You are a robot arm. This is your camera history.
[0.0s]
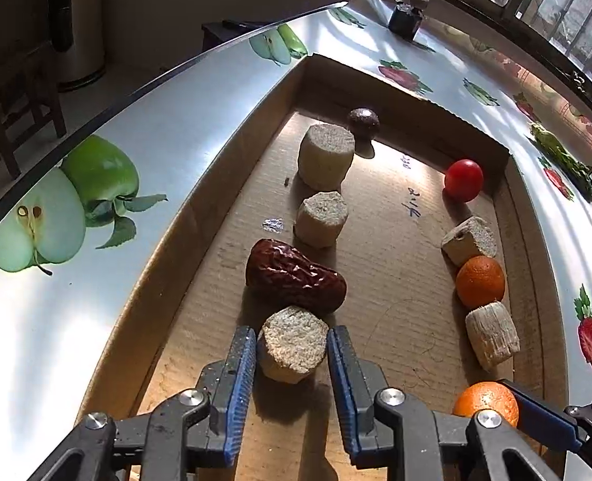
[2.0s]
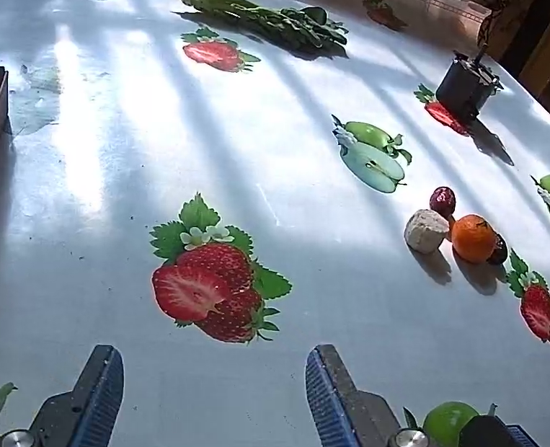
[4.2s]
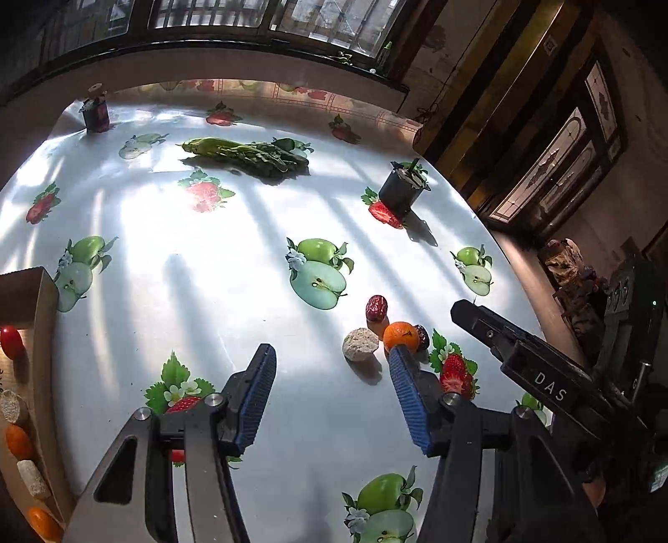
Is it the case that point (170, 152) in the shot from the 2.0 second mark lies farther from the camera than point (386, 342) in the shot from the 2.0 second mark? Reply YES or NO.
YES.
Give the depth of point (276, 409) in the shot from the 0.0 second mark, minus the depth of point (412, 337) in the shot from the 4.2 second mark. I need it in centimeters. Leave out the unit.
-10.7
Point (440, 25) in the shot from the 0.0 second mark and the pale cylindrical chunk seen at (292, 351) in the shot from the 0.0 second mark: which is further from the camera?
point (440, 25) in the shot from the 0.0 second mark
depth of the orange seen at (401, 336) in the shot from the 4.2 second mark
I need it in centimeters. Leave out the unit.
22.1
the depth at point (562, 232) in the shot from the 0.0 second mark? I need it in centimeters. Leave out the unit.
26.6
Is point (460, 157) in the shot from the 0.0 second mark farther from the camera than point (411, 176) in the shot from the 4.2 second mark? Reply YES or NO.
NO.
